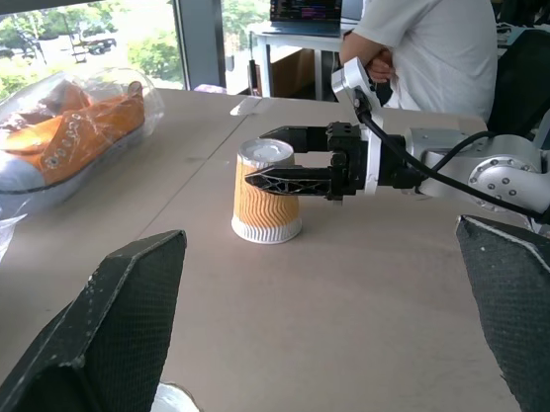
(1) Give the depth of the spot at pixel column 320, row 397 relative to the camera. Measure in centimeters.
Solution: 24.7 centimeters, roughly.
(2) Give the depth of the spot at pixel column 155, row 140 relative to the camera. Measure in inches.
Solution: Roughly 22.3 inches from the viewpoint.
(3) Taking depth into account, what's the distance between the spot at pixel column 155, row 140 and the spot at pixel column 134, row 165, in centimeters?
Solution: 7.4 centimeters or so.
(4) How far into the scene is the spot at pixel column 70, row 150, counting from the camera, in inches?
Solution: About 17.4 inches.
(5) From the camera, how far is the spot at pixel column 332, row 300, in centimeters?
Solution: Somewhere near 31.6 centimeters.
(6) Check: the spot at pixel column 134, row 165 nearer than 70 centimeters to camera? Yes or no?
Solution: yes
